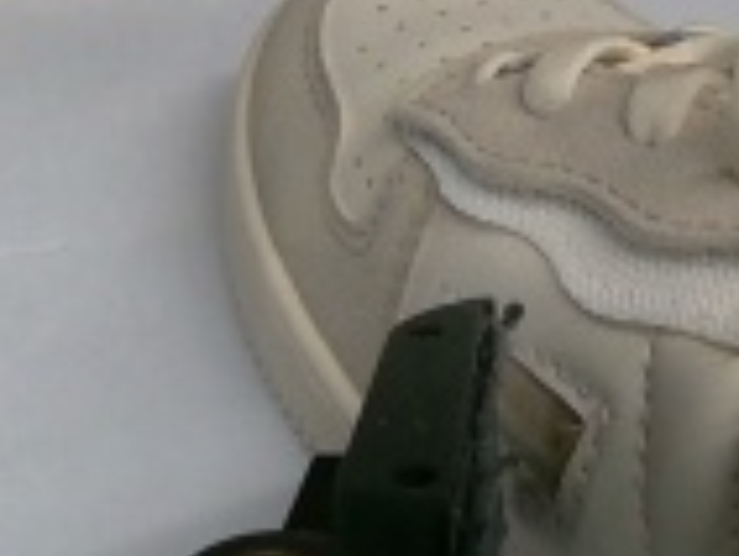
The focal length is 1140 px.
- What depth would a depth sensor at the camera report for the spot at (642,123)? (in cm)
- 11.6 centimetres
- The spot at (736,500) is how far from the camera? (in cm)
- 8.8 centimetres
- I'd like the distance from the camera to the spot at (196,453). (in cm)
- 15.3 centimetres
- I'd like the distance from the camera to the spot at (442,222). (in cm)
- 12.1 centimetres
